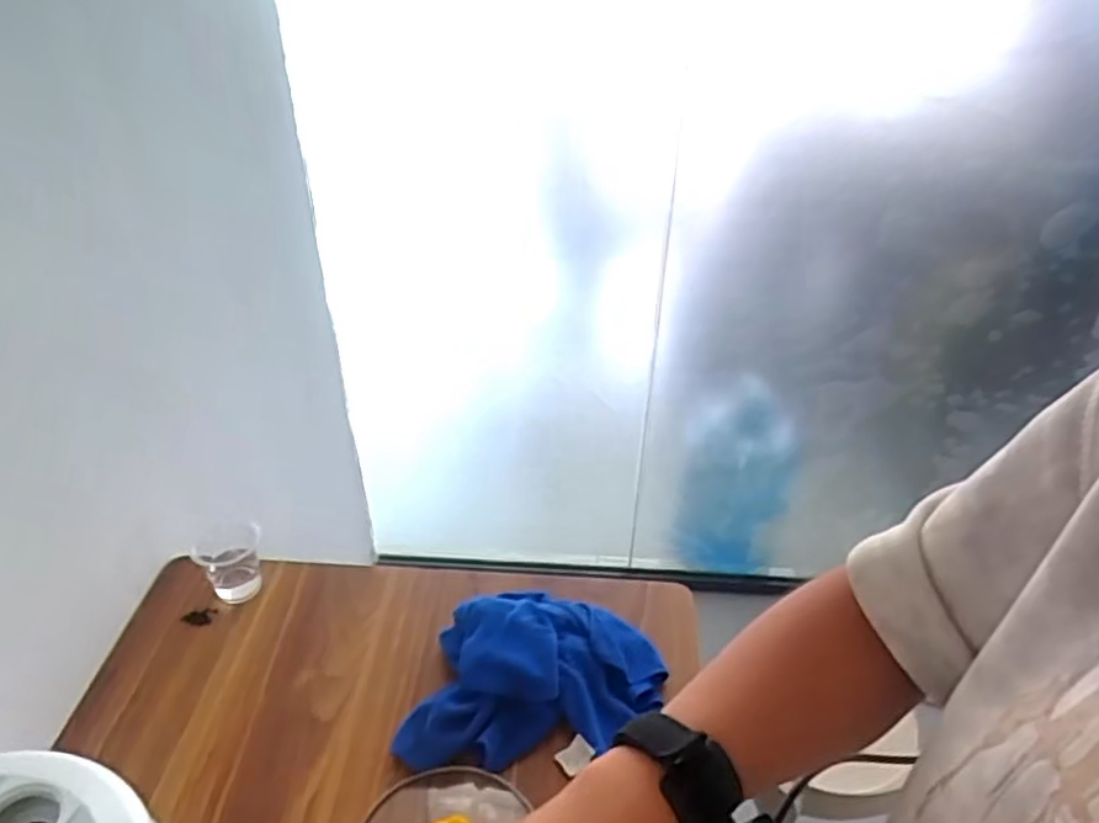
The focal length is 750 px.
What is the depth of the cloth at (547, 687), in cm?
73.1
